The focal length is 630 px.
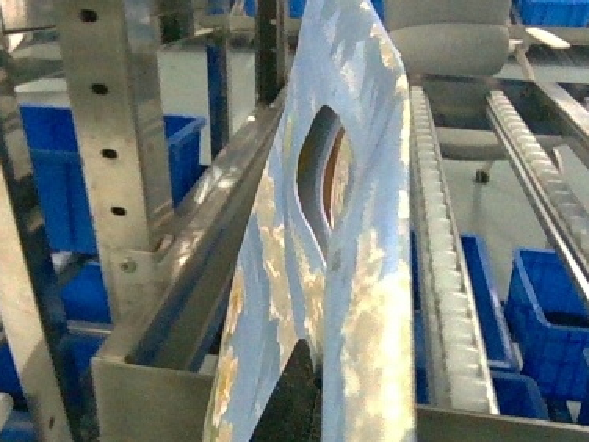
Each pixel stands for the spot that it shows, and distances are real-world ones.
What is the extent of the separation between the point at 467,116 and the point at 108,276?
88.7 cm

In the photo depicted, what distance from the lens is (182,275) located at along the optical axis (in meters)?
0.508

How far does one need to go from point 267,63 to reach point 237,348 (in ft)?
3.126

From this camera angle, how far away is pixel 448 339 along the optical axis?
0.498 metres

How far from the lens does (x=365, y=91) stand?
85 mm

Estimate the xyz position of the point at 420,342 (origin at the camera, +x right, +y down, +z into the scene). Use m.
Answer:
(0.124, 0.120, 0.628)

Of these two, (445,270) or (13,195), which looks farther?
(445,270)

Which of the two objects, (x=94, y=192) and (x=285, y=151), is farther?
(x=94, y=192)

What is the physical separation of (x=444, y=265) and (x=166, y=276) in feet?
0.871

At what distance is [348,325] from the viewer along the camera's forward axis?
0.074 meters

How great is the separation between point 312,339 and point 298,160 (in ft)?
0.135

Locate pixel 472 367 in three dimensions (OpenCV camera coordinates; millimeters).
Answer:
(129, 107, 467)

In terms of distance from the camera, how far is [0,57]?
16.91 inches

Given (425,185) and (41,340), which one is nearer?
(41,340)

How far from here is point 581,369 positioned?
43.42 inches

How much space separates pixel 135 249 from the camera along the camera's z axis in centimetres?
49.3

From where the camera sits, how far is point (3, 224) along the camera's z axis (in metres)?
0.469
